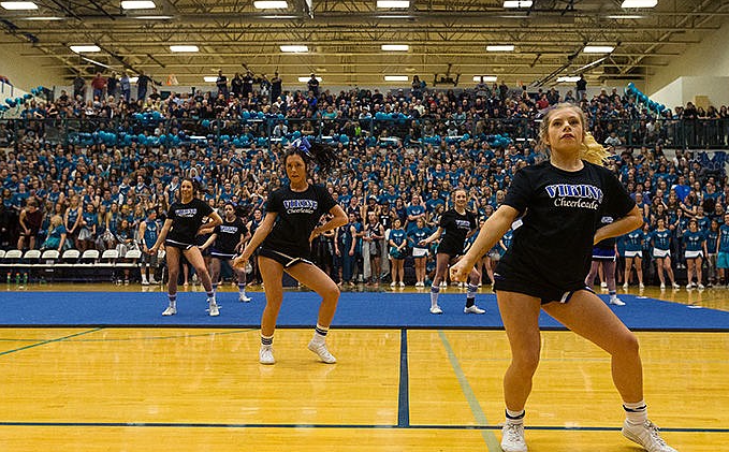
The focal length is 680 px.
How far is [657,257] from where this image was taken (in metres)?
17.6

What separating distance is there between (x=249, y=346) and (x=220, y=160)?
15.0 meters

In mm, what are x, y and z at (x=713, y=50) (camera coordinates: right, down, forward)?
(15395, -7721, 29795)

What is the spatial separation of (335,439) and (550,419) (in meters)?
1.44

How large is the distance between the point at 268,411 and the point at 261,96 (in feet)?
72.8

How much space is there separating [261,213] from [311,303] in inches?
268

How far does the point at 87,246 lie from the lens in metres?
19.4

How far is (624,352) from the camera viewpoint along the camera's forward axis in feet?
11.9

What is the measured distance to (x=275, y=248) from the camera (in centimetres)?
645

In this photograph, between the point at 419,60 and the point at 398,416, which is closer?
the point at 398,416

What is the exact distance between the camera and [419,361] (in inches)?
249

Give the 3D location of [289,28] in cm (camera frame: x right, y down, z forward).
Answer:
(-325, -855, 2933)

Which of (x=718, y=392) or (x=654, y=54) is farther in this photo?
(x=654, y=54)

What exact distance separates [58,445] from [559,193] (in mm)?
3060

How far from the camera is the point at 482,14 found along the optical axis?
81.3ft

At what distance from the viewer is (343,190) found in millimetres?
19321

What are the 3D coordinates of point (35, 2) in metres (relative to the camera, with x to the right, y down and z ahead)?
(-11.94, -8.11, 24.68)

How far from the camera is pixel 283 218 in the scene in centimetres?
649

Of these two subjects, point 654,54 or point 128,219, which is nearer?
point 128,219

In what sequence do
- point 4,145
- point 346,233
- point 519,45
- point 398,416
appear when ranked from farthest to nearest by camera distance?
point 519,45 → point 4,145 → point 346,233 → point 398,416

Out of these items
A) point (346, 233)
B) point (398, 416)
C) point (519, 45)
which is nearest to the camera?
point (398, 416)

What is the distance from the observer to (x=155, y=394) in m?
4.94

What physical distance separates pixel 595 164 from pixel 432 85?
36090mm
